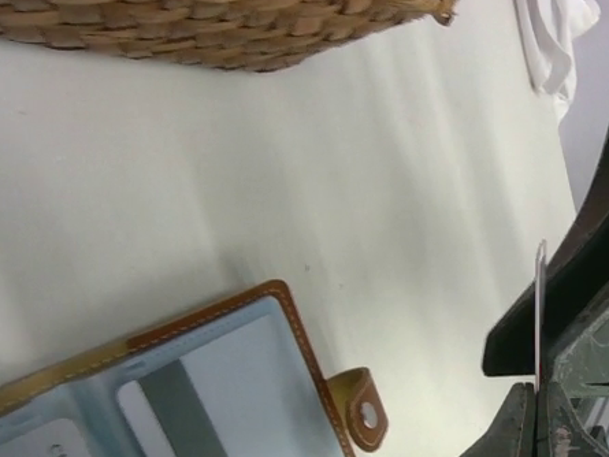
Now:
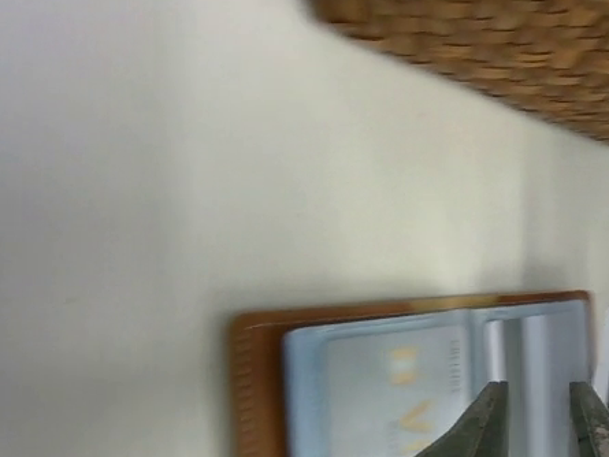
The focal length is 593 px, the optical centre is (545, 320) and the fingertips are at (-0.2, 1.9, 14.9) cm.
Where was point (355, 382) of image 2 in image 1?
out of view
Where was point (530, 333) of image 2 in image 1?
[195, 375]
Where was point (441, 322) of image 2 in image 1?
[19, 427]
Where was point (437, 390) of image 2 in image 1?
out of view
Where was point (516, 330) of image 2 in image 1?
[171, 381]
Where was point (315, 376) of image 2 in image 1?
out of view
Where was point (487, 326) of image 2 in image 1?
[117, 394]
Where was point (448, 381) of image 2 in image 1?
out of view
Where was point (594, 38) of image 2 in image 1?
out of view
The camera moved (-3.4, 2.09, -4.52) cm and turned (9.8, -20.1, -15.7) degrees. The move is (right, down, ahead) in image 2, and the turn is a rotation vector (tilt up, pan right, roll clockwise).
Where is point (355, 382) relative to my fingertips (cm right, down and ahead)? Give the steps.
Same point in image 1: out of view, so can't triangulate
Estimated depth ≈ 17.0 cm
Right of the camera = (x - centre x) * depth / focal length = (355 - 545) * 17.0 / 593 = -5.4 cm
Down from the camera = (y - centre y) * depth / focal length = (382 - 320) * 17.0 / 593 = 1.8 cm
Offset = (right, down, depth) - fingertips = (-5.4, 1.8, 17.0) - (-0.2, 1.9, 14.9) = (-5.2, -0.1, 2.1) cm
Is that point where the fingertips would close? no
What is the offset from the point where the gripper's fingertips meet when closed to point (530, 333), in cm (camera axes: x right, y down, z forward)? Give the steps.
Same point in image 1: (195, 375)
Lens distortion: small
With the camera's turn undone = (195, 375) rotated by (-9.8, 20.1, 15.7) degrees = (416, 405)
Disparity in x = 416 - 530 = -114 px
Pixels from centre = 416 - 545 = -129 px
Depth = (focal length * move right - pixels from centre * move ahead) / disparity = (593 * (-3.4) - (-129) * (-4.52)) / (-114) = (-2016.2 - 583.08) / (-114) = -2599.28 / (-114) = 22.8 cm
Right of the camera = (x - centre x) * depth / focal length = (530 - 545) * 22.8 / 593 = -0.6 cm
Down from the camera = (y - centre y) * depth / focal length = (333 - 320) * 22.8 / 593 = 0.5 cm
Offset = (right, down, depth) - fingertips = (-0.6, 0.5, 22.8) - (-0.2, 1.9, 14.9) = (-0.4, -1.4, 7.9) cm
Is that point where the fingertips would close? no
